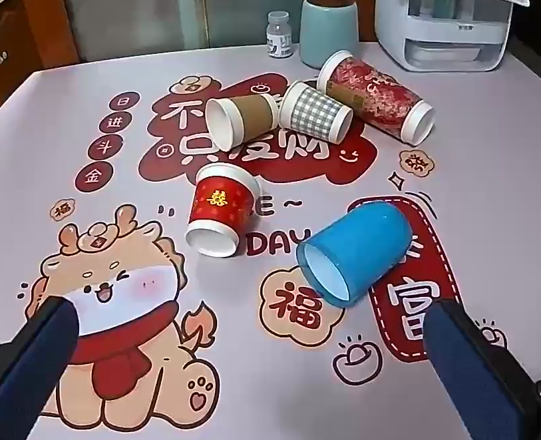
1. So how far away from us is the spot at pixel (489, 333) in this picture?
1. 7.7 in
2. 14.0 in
2.
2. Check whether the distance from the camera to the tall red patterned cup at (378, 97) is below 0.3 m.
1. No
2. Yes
1.
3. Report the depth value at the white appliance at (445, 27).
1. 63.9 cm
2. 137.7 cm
1.
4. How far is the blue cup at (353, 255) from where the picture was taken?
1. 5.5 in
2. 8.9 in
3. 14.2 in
3.
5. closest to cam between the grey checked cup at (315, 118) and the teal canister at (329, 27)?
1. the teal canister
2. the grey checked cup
2.
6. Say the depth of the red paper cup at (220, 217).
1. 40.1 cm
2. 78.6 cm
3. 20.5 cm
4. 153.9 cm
1.
